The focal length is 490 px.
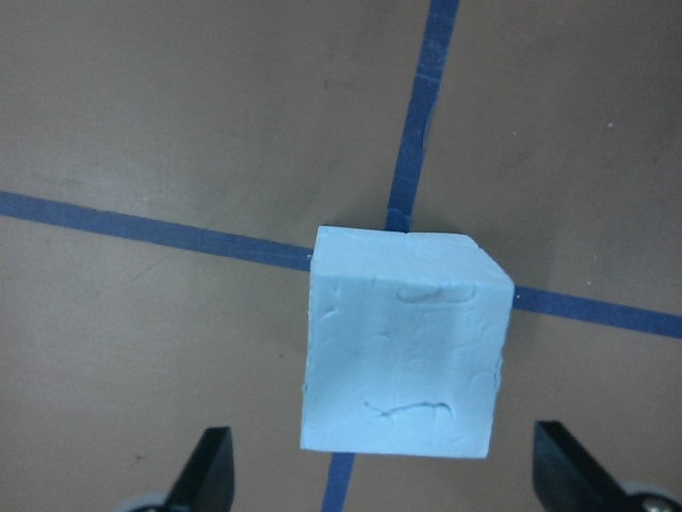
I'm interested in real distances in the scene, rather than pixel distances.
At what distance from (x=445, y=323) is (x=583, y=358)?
0.103 meters

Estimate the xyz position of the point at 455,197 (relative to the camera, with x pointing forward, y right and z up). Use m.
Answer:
(0.193, 0.042, 0.021)

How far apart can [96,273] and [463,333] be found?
149 millimetres

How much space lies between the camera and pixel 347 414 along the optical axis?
5.99 inches

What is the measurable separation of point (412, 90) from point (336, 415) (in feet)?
0.386

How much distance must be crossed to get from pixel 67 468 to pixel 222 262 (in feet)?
0.420

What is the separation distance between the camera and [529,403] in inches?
8.59

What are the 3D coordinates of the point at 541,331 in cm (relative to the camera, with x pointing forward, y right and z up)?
(20.9, 8.2, -3.3)

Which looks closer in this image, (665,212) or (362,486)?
(665,212)

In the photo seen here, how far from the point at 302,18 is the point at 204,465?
0.148 meters

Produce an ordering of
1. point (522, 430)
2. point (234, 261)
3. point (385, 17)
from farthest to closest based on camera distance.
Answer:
point (522, 430) → point (234, 261) → point (385, 17)

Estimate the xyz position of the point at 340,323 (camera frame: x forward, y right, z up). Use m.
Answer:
(0.144, -0.002, -0.021)

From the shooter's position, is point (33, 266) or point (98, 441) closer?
point (33, 266)

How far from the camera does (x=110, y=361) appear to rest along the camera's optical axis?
213 millimetres

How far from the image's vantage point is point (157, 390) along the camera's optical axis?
217mm

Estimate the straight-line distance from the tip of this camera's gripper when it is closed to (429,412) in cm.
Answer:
2.0

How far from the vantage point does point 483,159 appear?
0.189m

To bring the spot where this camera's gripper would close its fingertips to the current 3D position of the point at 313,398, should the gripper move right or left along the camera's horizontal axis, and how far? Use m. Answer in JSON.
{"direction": "left", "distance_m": 0.021}

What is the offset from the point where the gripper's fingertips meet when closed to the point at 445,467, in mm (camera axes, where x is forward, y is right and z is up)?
(68, 35, -40)

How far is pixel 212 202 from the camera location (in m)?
0.194

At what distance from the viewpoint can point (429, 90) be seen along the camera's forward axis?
0.597ft

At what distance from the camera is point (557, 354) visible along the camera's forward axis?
21.1 centimetres

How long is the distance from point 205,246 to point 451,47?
0.397 ft

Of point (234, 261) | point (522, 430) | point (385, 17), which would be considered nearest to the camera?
point (385, 17)

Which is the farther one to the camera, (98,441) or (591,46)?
(98,441)

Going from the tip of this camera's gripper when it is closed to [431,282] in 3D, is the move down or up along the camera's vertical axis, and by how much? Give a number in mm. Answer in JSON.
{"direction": "up", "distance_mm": 52}

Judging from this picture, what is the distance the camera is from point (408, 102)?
0.183 m
